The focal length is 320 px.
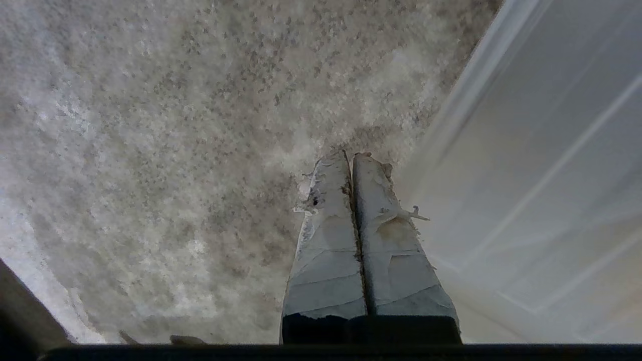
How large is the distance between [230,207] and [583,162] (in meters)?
0.267

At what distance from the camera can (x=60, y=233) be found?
0.459 meters

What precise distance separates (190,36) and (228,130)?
73 millimetres

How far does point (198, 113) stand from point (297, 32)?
112 millimetres

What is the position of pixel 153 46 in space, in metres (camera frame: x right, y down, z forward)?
(-0.133, -0.108, 0.253)

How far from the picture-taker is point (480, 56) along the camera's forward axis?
17.6cm

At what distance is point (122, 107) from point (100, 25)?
2.69 inches

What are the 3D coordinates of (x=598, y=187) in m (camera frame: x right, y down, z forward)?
(0.162, 0.002, 0.188)

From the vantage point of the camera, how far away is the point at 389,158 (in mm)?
224

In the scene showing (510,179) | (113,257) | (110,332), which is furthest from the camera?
(110,332)

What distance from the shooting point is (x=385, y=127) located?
0.214 m

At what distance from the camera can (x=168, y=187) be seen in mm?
324

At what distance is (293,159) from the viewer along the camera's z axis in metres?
0.253

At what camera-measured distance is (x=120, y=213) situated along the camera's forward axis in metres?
0.379

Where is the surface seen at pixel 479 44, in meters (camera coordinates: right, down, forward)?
(0.085, -0.075, 0.173)

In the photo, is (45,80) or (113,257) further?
(113,257)

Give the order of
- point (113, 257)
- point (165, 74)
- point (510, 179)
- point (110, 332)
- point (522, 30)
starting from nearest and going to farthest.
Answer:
point (522, 30)
point (510, 179)
point (165, 74)
point (113, 257)
point (110, 332)

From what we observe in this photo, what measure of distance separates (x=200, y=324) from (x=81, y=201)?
21.7cm

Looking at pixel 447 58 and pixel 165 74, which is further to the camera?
pixel 165 74

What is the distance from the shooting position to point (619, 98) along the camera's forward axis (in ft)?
0.535

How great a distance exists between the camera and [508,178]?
0.204 meters

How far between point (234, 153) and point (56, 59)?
200mm

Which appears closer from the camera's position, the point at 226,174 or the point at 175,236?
the point at 226,174
